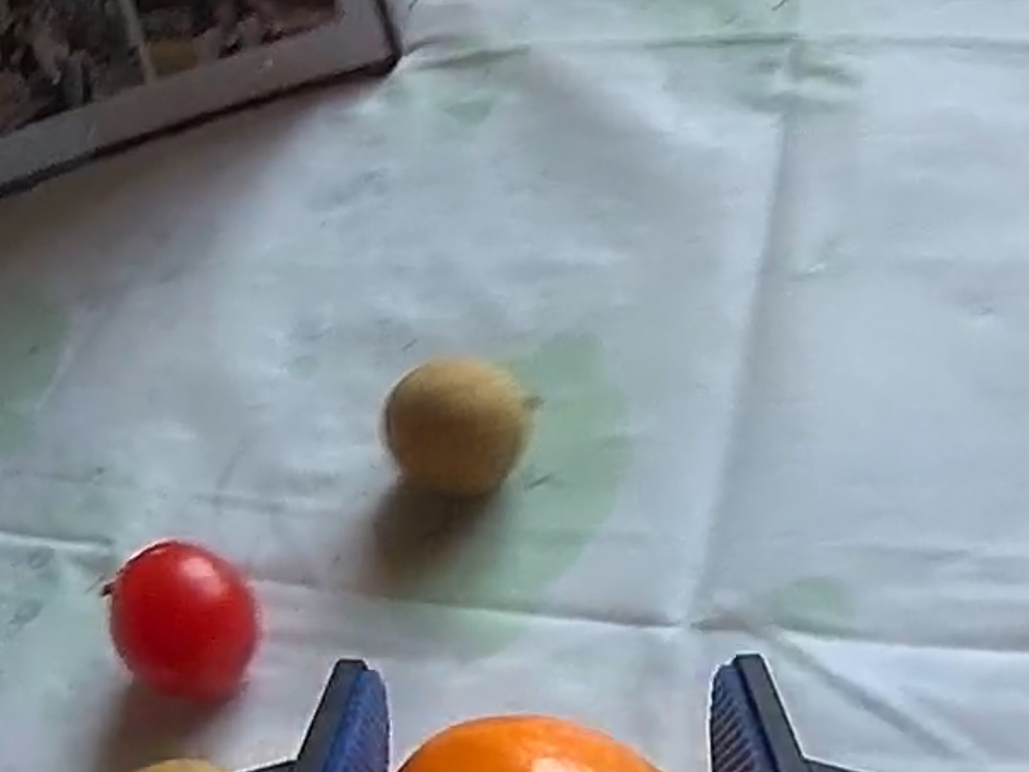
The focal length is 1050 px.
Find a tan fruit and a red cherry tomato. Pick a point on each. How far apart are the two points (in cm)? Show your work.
Tan fruit: at (459, 413), depth ~ 18.4 cm
Red cherry tomato: at (184, 605), depth ~ 16.6 cm
Difference in the image plane ~ 5.5 cm
Depth difference = 18.4 - 16.6 = 1.8 cm
Straight-line distance = sqrt(difference in the image plane**2 + depth difference**2) = sqrt(5.5**2 + 1.8**2) = 5.8 cm
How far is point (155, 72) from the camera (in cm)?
31.9
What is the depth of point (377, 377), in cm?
22.3
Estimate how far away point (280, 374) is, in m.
0.231
